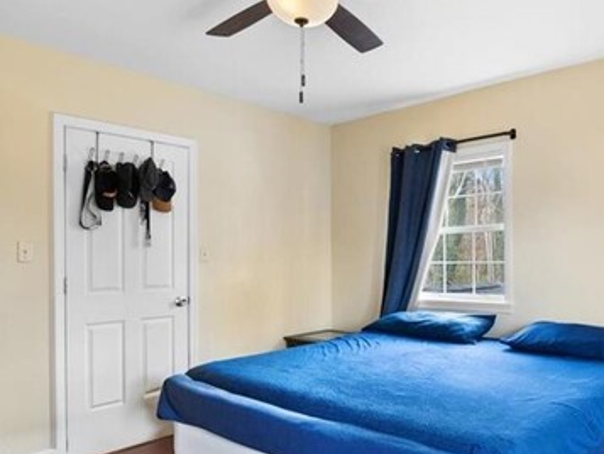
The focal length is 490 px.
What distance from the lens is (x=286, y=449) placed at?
6.58ft

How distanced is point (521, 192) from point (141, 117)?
2.74 meters

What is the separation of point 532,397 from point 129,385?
259 cm

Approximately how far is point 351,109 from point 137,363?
104 inches

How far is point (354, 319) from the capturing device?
4535mm

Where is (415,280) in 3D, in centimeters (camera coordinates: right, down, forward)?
(94, 44, 389)

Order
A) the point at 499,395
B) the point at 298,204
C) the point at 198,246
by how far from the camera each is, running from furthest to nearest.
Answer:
the point at 298,204, the point at 198,246, the point at 499,395

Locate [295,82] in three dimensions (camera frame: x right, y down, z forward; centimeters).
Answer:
(-3, -105, 367)

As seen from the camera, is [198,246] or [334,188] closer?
[198,246]

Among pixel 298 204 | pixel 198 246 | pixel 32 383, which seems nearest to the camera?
pixel 32 383

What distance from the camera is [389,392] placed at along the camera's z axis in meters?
2.16

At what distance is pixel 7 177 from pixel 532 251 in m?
3.36

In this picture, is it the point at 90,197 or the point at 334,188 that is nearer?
the point at 90,197

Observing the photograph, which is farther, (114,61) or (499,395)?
(114,61)

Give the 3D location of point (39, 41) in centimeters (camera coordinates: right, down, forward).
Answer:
(-152, -108, 312)

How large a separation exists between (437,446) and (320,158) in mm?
3459

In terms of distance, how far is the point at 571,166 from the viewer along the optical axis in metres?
3.18

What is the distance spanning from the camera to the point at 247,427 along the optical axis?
2.19 metres

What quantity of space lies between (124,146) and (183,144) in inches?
16.8

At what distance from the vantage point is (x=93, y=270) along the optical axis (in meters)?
3.29

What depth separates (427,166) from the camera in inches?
153

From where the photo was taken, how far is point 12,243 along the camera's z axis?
118 inches

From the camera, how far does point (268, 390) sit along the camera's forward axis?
91.5 inches
